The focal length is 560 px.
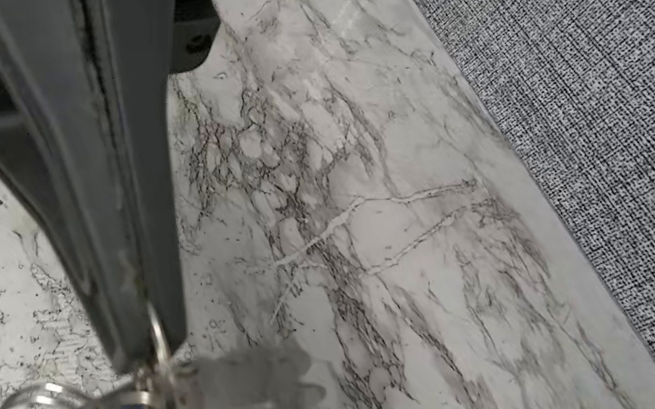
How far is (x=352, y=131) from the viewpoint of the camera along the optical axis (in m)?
0.600

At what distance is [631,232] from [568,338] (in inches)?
6.16

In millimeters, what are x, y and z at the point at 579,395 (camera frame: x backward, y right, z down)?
(-559, 190, 143)

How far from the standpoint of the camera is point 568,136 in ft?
2.377

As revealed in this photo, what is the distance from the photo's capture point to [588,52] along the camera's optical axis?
70.5 cm

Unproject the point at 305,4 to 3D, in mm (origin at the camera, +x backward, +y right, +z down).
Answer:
(-691, -30, -229)

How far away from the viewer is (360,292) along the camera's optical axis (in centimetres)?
49.3

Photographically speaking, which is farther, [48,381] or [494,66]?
[494,66]

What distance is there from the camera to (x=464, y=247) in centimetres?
59.0

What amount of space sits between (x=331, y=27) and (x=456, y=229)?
261mm

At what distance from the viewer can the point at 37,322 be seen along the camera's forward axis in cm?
33.2

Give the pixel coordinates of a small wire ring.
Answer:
(158, 336)

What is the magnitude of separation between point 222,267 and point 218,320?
0.137 feet

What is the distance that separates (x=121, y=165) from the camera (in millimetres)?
80

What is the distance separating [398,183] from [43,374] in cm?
37.9

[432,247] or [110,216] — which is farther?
[432,247]

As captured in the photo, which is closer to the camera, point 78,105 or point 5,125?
point 78,105

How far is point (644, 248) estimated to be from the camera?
67.8cm
